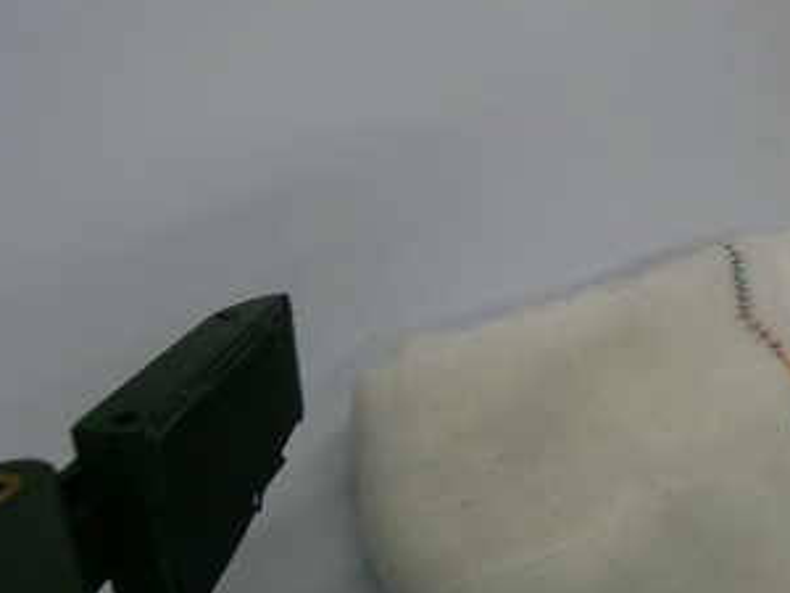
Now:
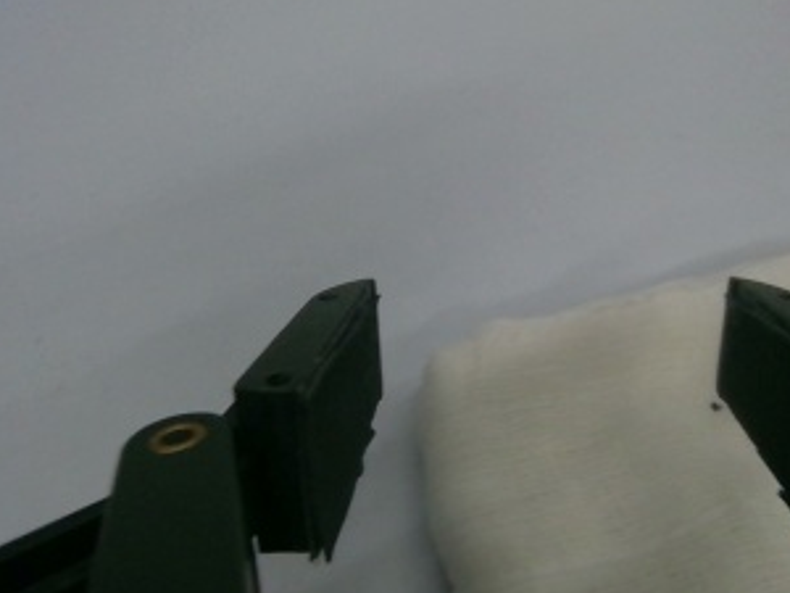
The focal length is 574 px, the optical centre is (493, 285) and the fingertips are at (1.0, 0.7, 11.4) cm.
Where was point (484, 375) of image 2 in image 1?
[409, 390]
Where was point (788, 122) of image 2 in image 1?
[696, 129]
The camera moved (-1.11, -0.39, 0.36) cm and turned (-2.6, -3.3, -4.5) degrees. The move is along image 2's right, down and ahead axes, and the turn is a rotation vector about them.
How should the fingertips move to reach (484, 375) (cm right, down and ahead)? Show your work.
Same point in image 1: (409, 390)
Lens distortion: small
Without the rotation = (409, 390) rotated by (2.6, 3.3, 4.5) degrees = (436, 357)
Parallax in x = 436 - 484 = -48 px
Pixels from centre = 436 - 493 = -57 px
Depth = (focal length * move right - pixels from centre * move ahead) / parallax = (574 * (-1.11) - (-57) * 0.36) / (-48) = (-637.14 - (-20.52)) / (-48) = -616.62 / (-48) = 12.8 cm
Right of the camera = (x - centre x) * depth / focal length = (484 - 493) * 12.8 / 574 = -0.2 cm
Down from the camera = (y - centre y) * depth / focal length = (375 - 285) * 12.8 / 574 = 2.0 cm
From the fingertips = (right, down, depth) - fingertips = (-0.2, 2.0, 12.8) - (1.0, 0.7, 11.4) = (-1.2, 1.3, 1.4) cm
Would the fingertips close on that exact spot? maybe
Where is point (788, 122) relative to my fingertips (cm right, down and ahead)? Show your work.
Same point in image 1: (696, 129)
Lens distortion: small
Without the rotation = (696, 129) rotated by (2.6, 3.3, 4.5) degrees = (750, 115)
Parallax in x = 750 - 788 = -38 px
Pixels from centre = 750 - 493 = 257 px
Depth = (focal length * move right - pixels from centre * move ahead) / parallax = (574 * (-1.11) - 257 * 0.36) / (-38) = (-637.14 - 92.52) / (-38) = -729.66 / (-38) = 19.2 cm
Right of the camera = (x - centre x) * depth / focal length = (788 - 493) * 19.2 / 574 = 9.9 cm
Down from the camera = (y - centre y) * depth / focal length = (122 - 285) * 19.2 / 574 = -5.5 cm
From the fingertips = (right, down, depth) - fingertips = (9.9, -5.5, 19.2) - (1.0, 0.7, 11.4) = (8.9, -6.2, 7.8) cm
Would the fingertips close on that exact spot? no
